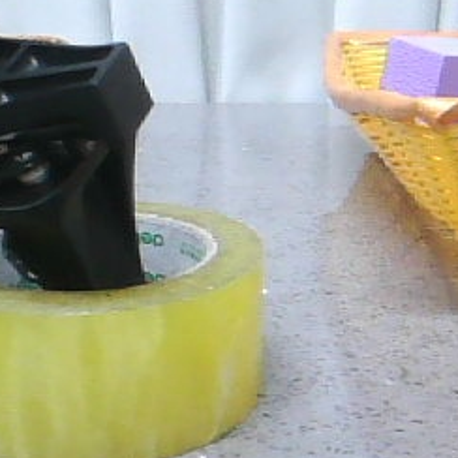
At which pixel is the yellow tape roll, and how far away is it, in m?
(12, 370), 0.248 m
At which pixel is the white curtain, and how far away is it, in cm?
(220, 8), 83.6 cm
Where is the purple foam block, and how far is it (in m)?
(413, 66), 0.581 m
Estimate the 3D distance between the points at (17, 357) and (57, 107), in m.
0.066
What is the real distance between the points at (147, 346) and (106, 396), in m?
0.018
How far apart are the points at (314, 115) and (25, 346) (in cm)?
66.0
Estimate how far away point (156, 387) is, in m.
0.256
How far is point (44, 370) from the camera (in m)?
0.247
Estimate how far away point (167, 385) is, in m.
0.257
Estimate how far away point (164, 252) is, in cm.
32.4
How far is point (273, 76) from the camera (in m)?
0.835
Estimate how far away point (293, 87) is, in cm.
84.2
